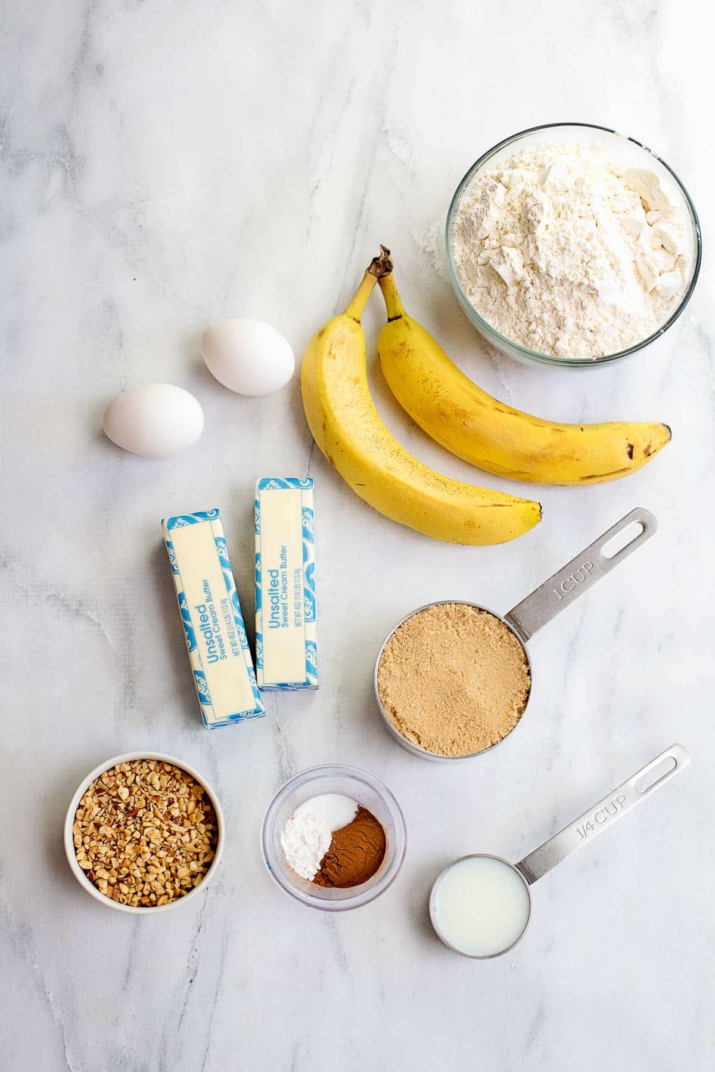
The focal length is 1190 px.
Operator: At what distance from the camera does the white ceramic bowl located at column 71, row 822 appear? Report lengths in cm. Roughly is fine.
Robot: 64 cm or so.
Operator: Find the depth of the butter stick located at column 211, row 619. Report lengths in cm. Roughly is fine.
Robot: 66 cm.
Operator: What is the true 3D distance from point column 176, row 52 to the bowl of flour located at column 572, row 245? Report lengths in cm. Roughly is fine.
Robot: I'd say 28 cm.
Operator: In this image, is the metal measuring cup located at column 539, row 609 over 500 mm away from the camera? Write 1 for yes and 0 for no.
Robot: 1
